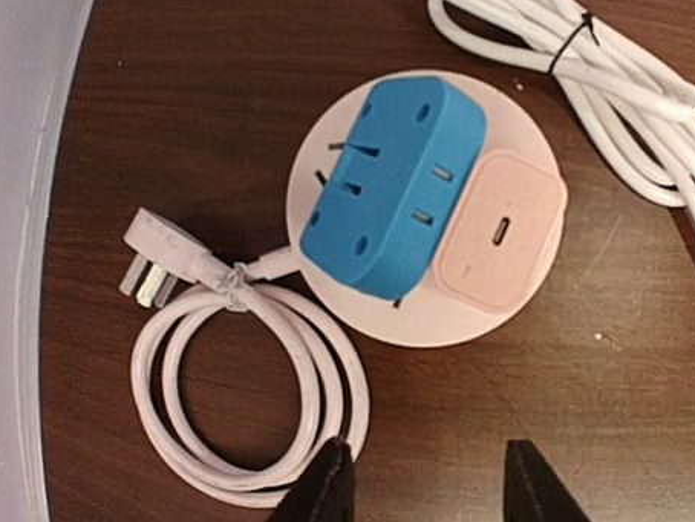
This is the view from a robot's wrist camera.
To push the pink charger at (499, 230) closer to the blue adapter at (388, 181), which way in the camera image should the gripper shove it, left or right? Left
In an unmirrored copy of the camera image, which side of the pink charger at (499, 230) would the blue adapter at (388, 181) appear on: right or left? Left
